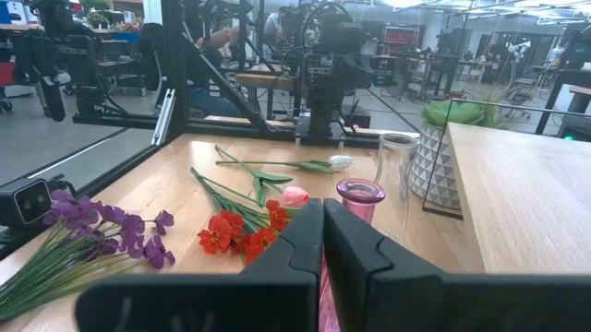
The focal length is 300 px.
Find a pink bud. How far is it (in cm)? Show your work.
Location: (296, 196)
Edge pixels: (283, 196), (309, 196)
Apparent span = 309 - 283 = 26 px
Real span ≈ 4.1 cm
Distance from the camera = focal length × real span / apparent span = 300 × 4.1 / 26 = 47.3 cm
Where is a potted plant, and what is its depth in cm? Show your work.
Location: (466, 113)
Edge pixels: (429, 200), (456, 101)
Apparent span = √((456 - 429)² + (200 - 101)²) = 103 px
Real span ≈ 16.5 cm
Distance from the camera = focal length × real span / apparent span = 300 × 16.5 / 103 = 48.1 cm
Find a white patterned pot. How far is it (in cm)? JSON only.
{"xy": [441, 196], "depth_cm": 49.0}
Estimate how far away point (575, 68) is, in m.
3.380
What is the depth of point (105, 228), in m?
0.364
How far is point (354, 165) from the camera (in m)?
0.633
